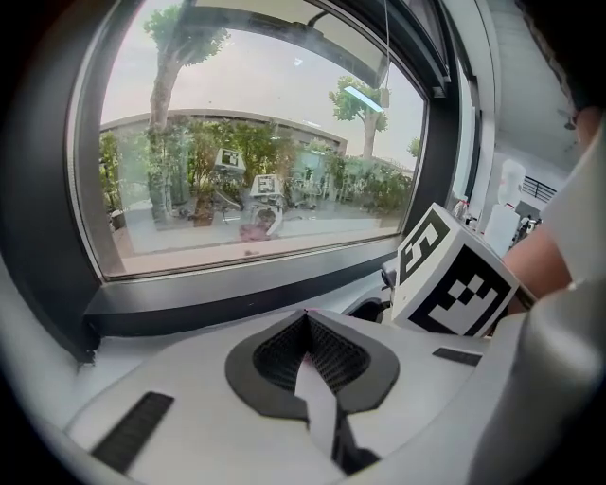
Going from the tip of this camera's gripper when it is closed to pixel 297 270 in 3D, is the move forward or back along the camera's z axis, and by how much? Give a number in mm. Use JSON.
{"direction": "forward", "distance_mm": 131}

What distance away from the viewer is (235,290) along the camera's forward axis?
0.181 m

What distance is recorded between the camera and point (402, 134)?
32.5cm

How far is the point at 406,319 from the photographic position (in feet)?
0.211

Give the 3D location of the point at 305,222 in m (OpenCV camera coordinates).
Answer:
(0.003, -0.042, 0.298)

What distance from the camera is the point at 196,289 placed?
0.166 m

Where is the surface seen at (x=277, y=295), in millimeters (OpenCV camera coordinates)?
(-39, 80, 207)

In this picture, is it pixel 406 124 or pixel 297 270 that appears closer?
pixel 297 270

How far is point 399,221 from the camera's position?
1.579 feet

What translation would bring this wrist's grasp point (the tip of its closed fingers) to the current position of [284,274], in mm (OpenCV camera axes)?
(-39, -1, 117)

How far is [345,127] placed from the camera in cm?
24.5

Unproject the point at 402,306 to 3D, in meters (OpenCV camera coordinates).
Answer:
(0.055, 0.036, 0.067)

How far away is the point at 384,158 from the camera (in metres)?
0.331

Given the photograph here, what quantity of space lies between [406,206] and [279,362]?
23.85 inches

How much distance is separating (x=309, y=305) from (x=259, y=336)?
18.5cm

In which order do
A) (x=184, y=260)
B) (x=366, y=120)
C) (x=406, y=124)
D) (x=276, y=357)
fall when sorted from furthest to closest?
(x=406, y=124) > (x=366, y=120) > (x=184, y=260) > (x=276, y=357)

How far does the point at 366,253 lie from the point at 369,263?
0.102ft

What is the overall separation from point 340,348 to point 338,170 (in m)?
0.310

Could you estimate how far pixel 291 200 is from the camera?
0.266 meters

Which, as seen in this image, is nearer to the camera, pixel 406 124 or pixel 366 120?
pixel 366 120

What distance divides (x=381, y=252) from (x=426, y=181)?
0.340 metres

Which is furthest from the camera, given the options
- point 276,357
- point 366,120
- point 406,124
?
point 406,124

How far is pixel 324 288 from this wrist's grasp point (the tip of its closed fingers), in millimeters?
155

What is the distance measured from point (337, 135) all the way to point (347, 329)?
12.66 inches

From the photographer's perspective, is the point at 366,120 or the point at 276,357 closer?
the point at 276,357

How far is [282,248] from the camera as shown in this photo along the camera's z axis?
286 mm

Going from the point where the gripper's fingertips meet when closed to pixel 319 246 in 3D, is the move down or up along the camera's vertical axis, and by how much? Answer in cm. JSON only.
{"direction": "up", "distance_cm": 4.2}
